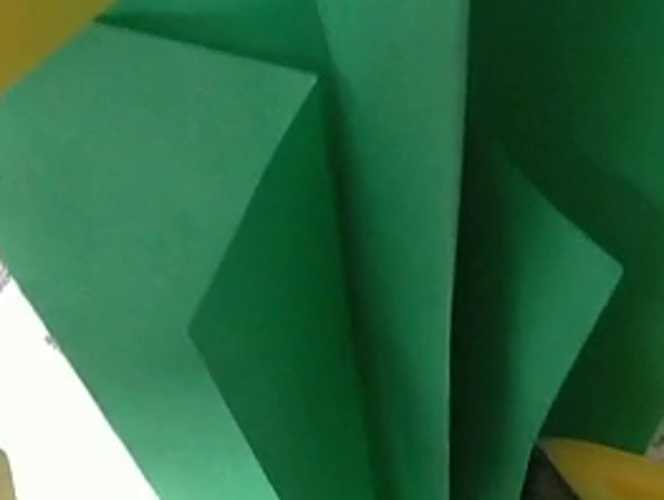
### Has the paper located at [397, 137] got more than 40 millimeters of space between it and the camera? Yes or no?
yes

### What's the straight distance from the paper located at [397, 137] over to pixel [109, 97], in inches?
1.1 inches

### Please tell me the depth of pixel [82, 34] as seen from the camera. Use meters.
0.094 meters

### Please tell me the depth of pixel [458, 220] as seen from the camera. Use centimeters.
8.8 centimeters

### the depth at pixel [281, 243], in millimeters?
93 millimeters

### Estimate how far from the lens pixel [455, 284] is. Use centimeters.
9.3 centimeters

